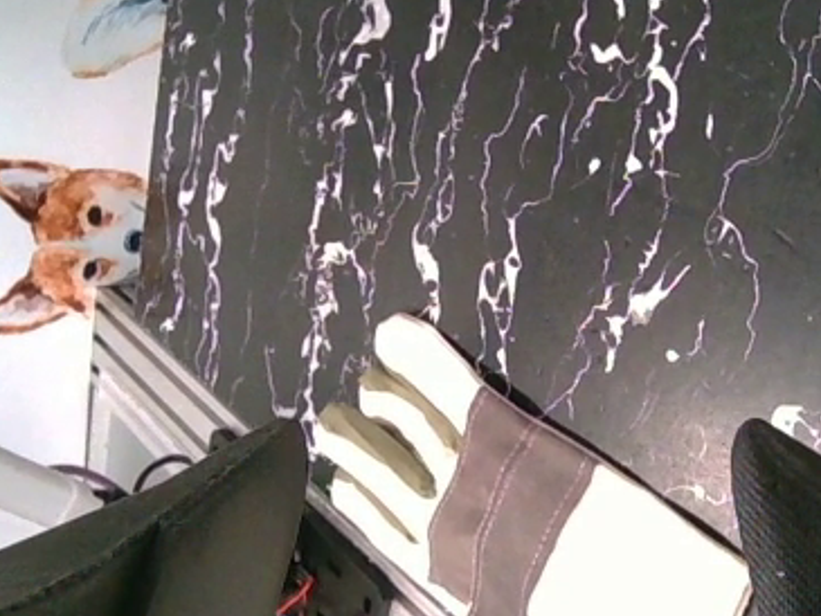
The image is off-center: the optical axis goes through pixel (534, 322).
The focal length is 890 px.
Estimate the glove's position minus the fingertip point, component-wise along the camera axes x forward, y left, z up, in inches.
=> [10.1, -0.7, -3.8]
